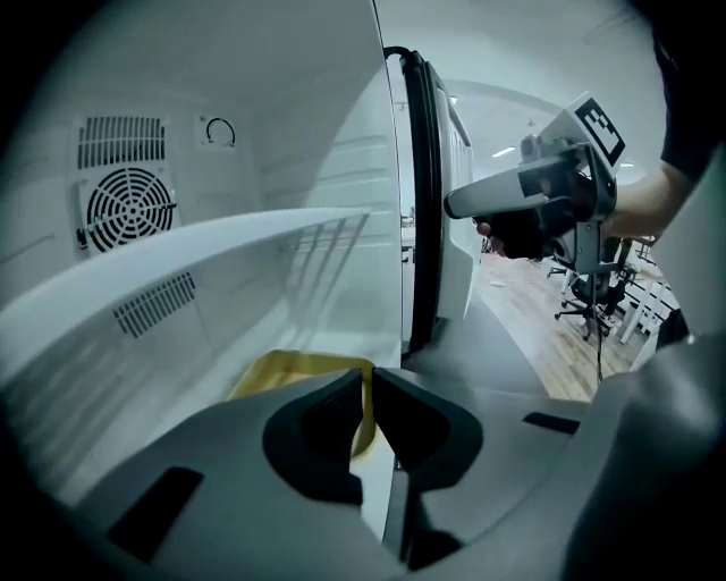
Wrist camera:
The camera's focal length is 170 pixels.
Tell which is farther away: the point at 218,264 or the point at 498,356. the point at 498,356
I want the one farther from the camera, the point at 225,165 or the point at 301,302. the point at 301,302
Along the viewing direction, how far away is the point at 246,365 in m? about 0.211 m
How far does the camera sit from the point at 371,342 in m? about 0.292 m
